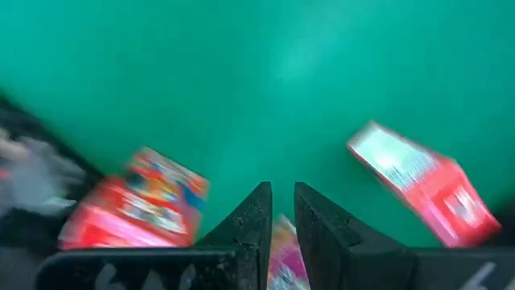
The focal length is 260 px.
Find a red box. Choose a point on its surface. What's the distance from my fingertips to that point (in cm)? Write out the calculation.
Where the fingertips would meet: at (283, 193), depth ≈ 11.0 cm
Red box: at (424, 176), depth ≈ 19.8 cm
Ahead = object depth - fingertip depth = 19.8 - 11.0 = 8.8 cm
Right of the fingertips ≈ 11.6 cm
Down from the fingertips ≈ 0.3 cm
Straight-line distance = sqrt(ahead^2 + right^2 + down^2) = sqrt(8.8^2 + 11.6^2 + 0.3^2) = 14.6 cm
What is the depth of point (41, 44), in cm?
24.0
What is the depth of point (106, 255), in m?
0.04
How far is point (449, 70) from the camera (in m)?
0.29
